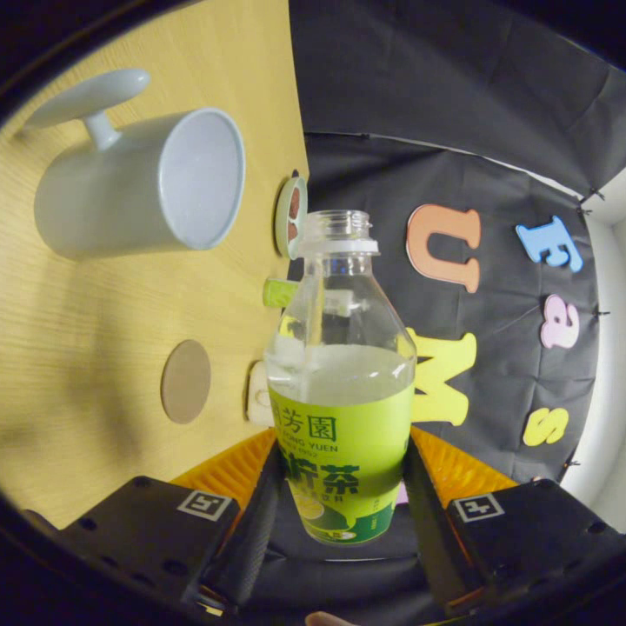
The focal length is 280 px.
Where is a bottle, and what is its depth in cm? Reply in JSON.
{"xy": [342, 350], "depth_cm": 9.6}
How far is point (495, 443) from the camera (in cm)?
82.2
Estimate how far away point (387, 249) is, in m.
0.79
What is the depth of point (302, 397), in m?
0.09
